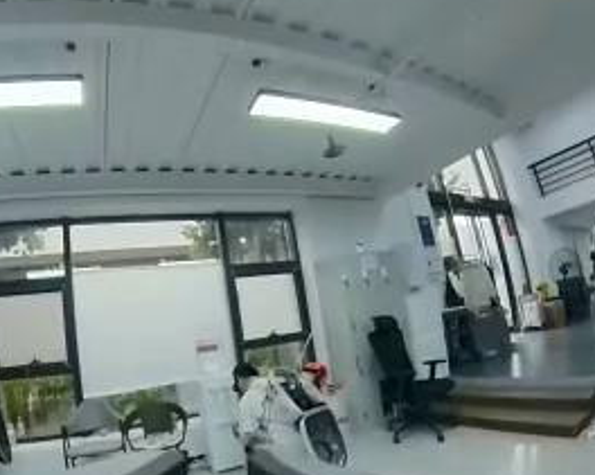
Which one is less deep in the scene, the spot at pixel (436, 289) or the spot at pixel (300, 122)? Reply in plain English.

That's the spot at pixel (300, 122).

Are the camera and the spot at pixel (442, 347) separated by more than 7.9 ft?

yep

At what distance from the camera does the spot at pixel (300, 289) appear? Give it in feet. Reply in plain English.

Depth: 12.6 ft.

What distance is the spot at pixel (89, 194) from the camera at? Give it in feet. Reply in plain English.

It's 9.1 ft away.

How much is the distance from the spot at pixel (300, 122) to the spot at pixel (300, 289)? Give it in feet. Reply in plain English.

I'd say 6.0 ft.

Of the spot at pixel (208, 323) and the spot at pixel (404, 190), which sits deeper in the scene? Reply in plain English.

I'd go with the spot at pixel (404, 190).

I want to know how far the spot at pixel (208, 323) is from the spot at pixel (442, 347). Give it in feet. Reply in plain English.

roughly 8.6 ft

